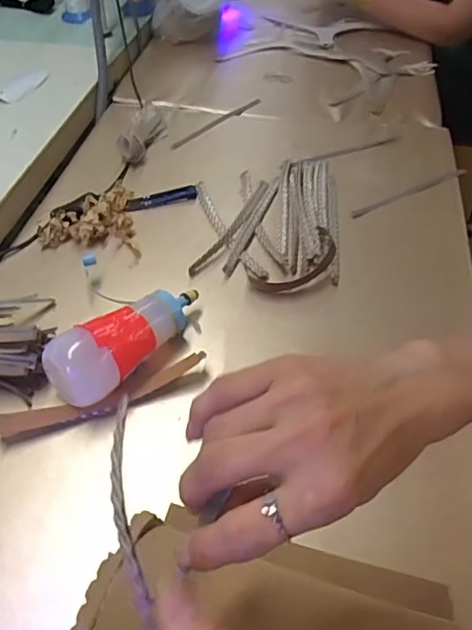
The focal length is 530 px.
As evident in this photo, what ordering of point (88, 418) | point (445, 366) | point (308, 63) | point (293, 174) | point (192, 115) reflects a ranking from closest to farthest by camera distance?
point (445, 366) < point (88, 418) < point (293, 174) < point (192, 115) < point (308, 63)

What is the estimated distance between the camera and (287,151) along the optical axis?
0.726 meters

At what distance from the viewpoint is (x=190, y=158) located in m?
0.721

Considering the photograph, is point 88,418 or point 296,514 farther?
point 88,418

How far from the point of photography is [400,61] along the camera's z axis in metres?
0.908

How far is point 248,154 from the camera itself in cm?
71.6

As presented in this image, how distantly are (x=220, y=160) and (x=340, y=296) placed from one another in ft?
0.904

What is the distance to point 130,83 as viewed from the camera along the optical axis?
0.806 metres

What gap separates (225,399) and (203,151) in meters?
0.560

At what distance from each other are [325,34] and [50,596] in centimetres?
97.2

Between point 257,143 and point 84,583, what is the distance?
0.574 meters

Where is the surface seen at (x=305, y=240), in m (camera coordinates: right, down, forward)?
(0.079, -0.085, 0.600)

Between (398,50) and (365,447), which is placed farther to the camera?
(398,50)

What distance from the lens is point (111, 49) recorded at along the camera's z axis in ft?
3.056

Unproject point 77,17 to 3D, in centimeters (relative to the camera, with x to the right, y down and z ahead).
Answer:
(-29.2, -54.8, 95.7)

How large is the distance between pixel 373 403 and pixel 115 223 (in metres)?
0.453

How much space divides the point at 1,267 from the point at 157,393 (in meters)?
0.254

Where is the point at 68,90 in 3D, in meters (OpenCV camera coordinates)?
(-0.253, -0.340, 0.792)

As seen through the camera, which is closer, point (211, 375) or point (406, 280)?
point (211, 375)

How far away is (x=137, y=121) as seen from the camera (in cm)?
75.5

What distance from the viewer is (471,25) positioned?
923mm

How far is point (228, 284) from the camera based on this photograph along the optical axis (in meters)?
0.580

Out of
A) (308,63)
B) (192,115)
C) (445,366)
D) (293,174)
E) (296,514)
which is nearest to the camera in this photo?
(296,514)
